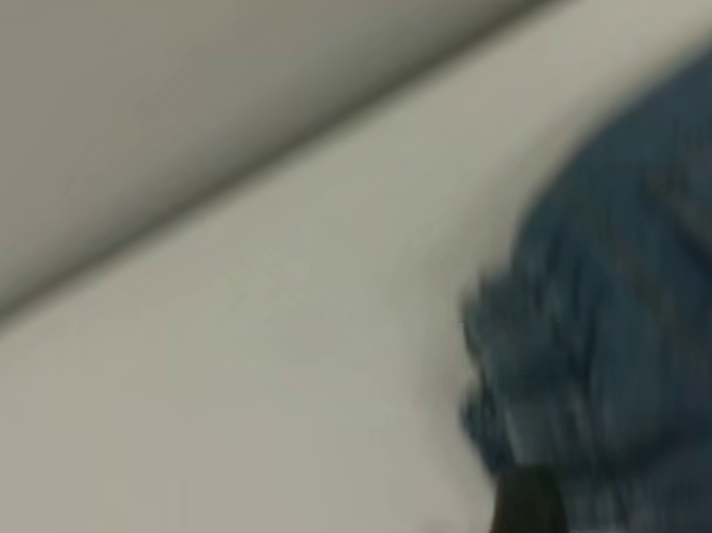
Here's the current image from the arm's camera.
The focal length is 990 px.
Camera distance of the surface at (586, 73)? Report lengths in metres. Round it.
0.55
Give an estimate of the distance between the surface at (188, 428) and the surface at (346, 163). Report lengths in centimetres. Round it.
18
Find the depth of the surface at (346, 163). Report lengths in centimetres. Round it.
58
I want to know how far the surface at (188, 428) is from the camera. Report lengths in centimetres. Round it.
56
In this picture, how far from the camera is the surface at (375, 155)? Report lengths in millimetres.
577
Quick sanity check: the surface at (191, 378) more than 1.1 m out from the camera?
no
